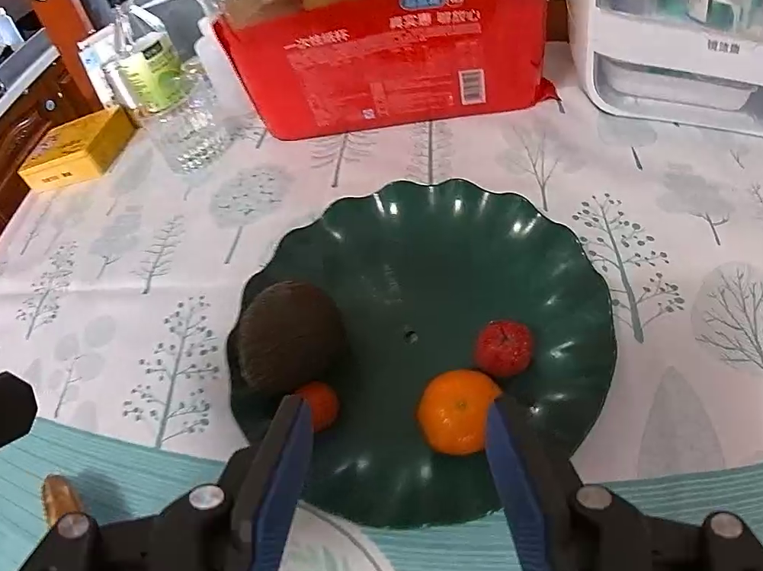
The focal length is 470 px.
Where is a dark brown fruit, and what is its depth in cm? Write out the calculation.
Location: (292, 331)
Endpoints: (239, 358), (338, 312)
Span in the image = sqrt((338 - 239)^2 + (358 - 312)^2) = 109 px
Real span ≈ 6.4 cm
Distance = focal length * real span / span in the image = 470 * 6.4 / 109 = 27.6 cm
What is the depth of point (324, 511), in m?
0.243
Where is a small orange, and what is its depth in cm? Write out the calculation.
Location: (453, 406)
Endpoints: (442, 452), (469, 370)
Span in the image = sqrt((469 - 442)^2 + (452 - 370)^2) = 86 px
Real span ≈ 4.5 cm
Distance = focal length * real span / span in the image = 470 * 4.5 / 86 = 24.6 cm
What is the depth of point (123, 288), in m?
0.380
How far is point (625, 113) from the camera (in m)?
0.389
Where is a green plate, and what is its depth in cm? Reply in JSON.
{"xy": [419, 266], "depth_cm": 32.3}
